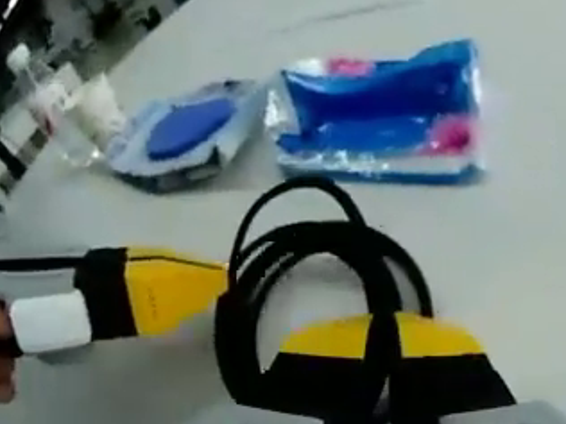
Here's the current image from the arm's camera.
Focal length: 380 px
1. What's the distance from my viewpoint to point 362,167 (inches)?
7.9 in from the camera.
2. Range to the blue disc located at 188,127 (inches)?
Roughly 12.7 in from the viewpoint.
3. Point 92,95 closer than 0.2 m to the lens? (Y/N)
N.
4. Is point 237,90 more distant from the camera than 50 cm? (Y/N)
N.
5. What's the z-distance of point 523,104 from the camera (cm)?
17.3 cm from the camera.
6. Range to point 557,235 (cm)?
Its depth is about 12.6 cm.
